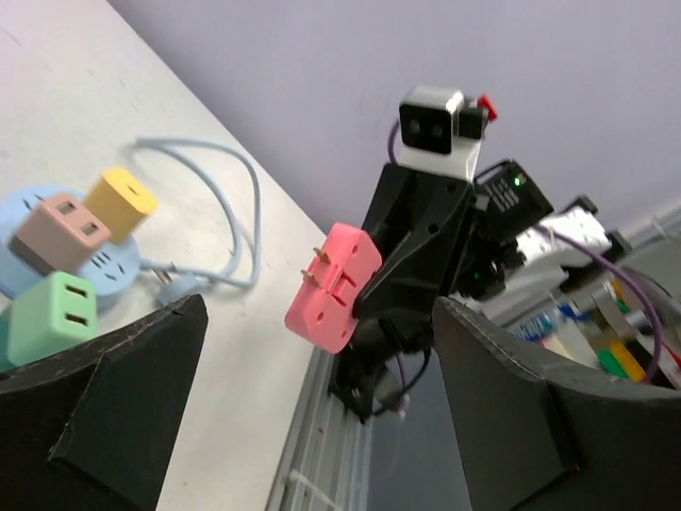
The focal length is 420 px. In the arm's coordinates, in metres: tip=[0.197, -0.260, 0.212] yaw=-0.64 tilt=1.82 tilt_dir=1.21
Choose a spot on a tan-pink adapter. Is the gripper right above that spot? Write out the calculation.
Tan-pink adapter: at (61, 234)
Spot straight below the gripper: below the image
Gap right in the image ≈ -0.094 m
Gap up in the image ≈ 0.101 m
Image right, in the arm's axes = (cos(yaw), sin(yaw)) = (cos(-0.64), sin(-0.64)) = (0.802, -0.597)
Image up, in the arm's axes = (-sin(yaw), cos(yaw)) = (0.597, 0.802)
Move = gap right · image right + gap up · image up = -0.094 · (0.802, -0.597) + 0.101 · (0.597, 0.802) = (-0.015, 0.137) m
New position = tip + move = (0.197, -0.260) + (-0.015, 0.137) = (0.182, -0.123) m
Distance to move = √((-0.015)² + 0.137²) = 0.138 m
Lined up (within 0.02 m)? 0.138 ≥ 0.02, so no
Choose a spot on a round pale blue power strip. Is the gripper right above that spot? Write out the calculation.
Round pale blue power strip: at (119, 266)
Spot straight below the gripper: below the image
Gap right in the image ≈ -0.055 m
Gap up in the image ≈ 0.153 m
Image right, in the arm's axes = (cos(yaw), sin(yaw)) = (cos(-0.64), sin(-0.64)) = (0.802, -0.597)
Image up, in the arm's axes = (-sin(yaw), cos(yaw)) = (0.597, 0.802)
Move = gap right · image right + gap up · image up = -0.055 · (0.802, -0.597) + 0.153 · (0.597, 0.802) = (0.047, 0.156) m
New position = tip + move = (0.197, -0.260) + (0.047, 0.156) = (0.244, -0.104) m
Distance to move = √(0.047² + 0.156²) = 0.163 m
Lined up (within 0.02 m)? 0.163 ≥ 0.02, so no
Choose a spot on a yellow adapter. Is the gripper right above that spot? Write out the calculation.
Yellow adapter: at (120, 202)
Spot straight below the gripper: below the image
Gap right in the image ≈ -0.085 m
Gap up in the image ≈ 0.165 m
Image right, in the arm's axes = (cos(yaw), sin(yaw)) = (cos(-0.64), sin(-0.64)) = (0.802, -0.597)
Image up, in the arm's axes = (-sin(yaw), cos(yaw)) = (0.597, 0.802)
Move = gap right · image right + gap up · image up = -0.085 · (0.802, -0.597) + 0.165 · (0.597, 0.802) = (0.030, 0.183) m
New position = tip + move = (0.197, -0.260) + (0.030, 0.183) = (0.227, -0.077) m
Distance to move = √(0.030² + 0.183²) = 0.185 m
Lined up (within 0.02 m)? 0.185 ≥ 0.02, so no
